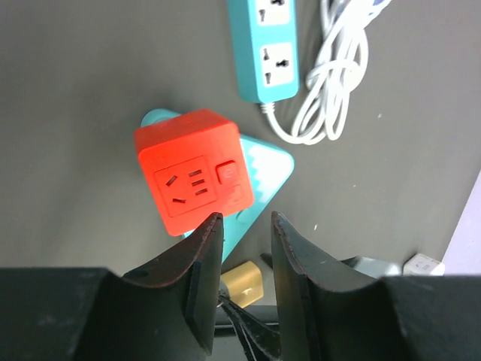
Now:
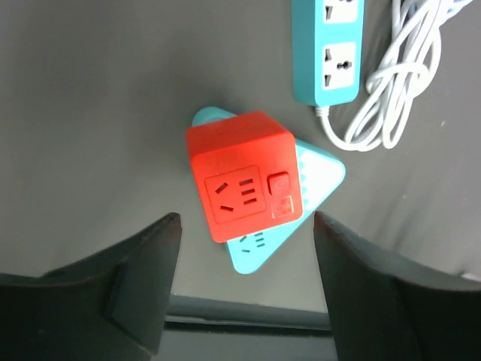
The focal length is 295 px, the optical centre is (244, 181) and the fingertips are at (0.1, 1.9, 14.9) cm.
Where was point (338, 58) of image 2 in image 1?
[276, 57]
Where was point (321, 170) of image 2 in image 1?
[271, 162]
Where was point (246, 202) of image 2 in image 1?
[198, 193]
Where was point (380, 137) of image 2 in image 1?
[324, 130]
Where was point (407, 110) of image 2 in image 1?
[346, 104]
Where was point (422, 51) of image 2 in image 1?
[351, 48]
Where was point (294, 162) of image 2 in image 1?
[240, 150]
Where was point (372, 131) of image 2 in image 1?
[316, 125]
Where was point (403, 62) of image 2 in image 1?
[336, 59]
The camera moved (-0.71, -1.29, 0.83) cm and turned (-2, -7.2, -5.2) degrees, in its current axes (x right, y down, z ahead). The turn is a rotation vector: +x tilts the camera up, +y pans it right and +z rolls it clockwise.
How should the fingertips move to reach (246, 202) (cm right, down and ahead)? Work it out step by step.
Same point in image 1: (198, 193)
Lens distortion: small
With the camera's turn undone = (198, 193) rotated by (2, 7.2, 5.2) degrees = (235, 180)
Disparity in y = 180 - 202 = -22 px
Pixels from centre = 180 - 181 = -1 px
Depth = (focal length * move down - pixels from centre * move ahead) / disparity = (295 * (-1.29) - (-1) * 0.83) / (-22) = (-380.55 - (-0.83)) / (-22) = -379.72 / (-22) = 17.3 cm
Right of the camera = (x - centre x) * depth / focal length = (246 - 244) * 17.3 / 295 = 0.1 cm
Down from the camera = (y - centre y) * depth / focal length = (202 - 181) * 17.3 / 295 = 1.2 cm
Offset = (right, down, depth) - fingertips = (0.1, 1.2, 17.3) - (0.1, 1.9, 14.9) = (0.0, -0.7, 2.4) cm
Would closing now pinch that exact spot? no
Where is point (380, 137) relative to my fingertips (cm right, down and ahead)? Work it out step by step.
Same point in image 1: (324, 130)
Lens distortion: small
With the camera's turn undone = (324, 130) rotated by (2, 7.2, 5.2) degrees = (371, 126)
Disparity in y = 126 - 137 = -11 px
Pixels from centre = 126 - 181 = -55 px
Depth = (focal length * move down - pixels from centre * move ahead) / disparity = (295 * (-1.29) - (-55) * 0.83) / (-11) = (-380.55 - (-45.65)) / (-11) = -334.9 / (-11) = 30.4 cm
Right of the camera = (x - centre x) * depth / focal length = (380 - 244) * 30.4 / 295 = 14.0 cm
Down from the camera = (y - centre y) * depth / focal length = (137 - 181) * 30.4 / 295 = -4.5 cm
Offset = (right, down, depth) - fingertips = (14.0, -4.5, 30.4) - (0.1, 1.9, 14.9) = (13.9, -6.4, 15.5) cm
Would closing now pinch that exact spot? no
